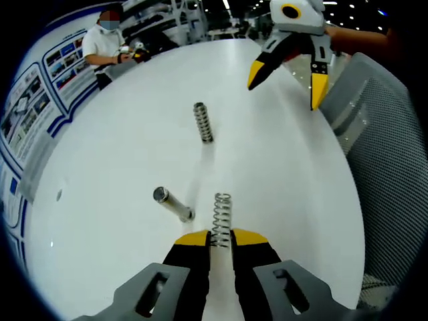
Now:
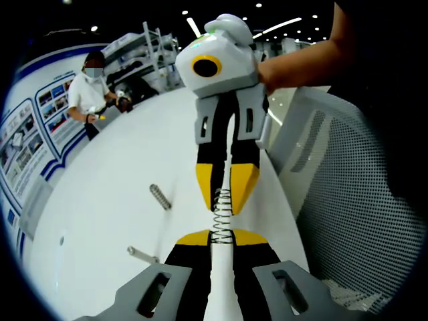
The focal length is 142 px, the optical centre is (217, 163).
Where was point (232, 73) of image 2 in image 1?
moved
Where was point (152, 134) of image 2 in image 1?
[179, 73]
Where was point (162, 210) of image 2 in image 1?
[201, 143]
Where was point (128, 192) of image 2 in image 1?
[149, 127]
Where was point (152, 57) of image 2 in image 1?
[174, 13]
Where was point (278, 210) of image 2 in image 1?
[337, 162]
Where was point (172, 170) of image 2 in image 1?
[210, 103]
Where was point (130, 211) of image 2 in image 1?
[151, 147]
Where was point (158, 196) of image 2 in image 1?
[202, 120]
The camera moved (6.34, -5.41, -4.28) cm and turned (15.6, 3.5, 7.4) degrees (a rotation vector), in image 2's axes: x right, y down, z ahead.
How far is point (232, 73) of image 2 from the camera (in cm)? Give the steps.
Same point in image 1: it moved, so can't triangulate
Depth by eye: about 11.4 cm
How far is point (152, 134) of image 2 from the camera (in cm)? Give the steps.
Same point in image 1: (179, 73)
Lens distortion: too large to triangulate
Depth by eye: about 50.6 cm
